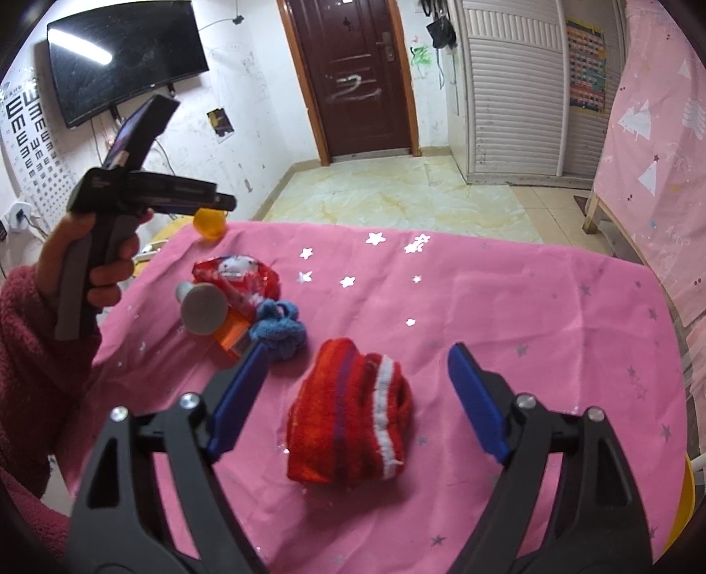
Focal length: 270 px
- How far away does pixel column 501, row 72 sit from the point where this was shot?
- 1097 mm
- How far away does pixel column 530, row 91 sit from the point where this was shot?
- 1128 mm
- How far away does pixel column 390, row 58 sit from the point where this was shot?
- 1621 mm
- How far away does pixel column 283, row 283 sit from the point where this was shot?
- 213 mm
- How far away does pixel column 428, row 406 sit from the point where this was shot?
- 128 mm
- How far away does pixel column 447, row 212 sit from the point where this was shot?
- 1524 mm
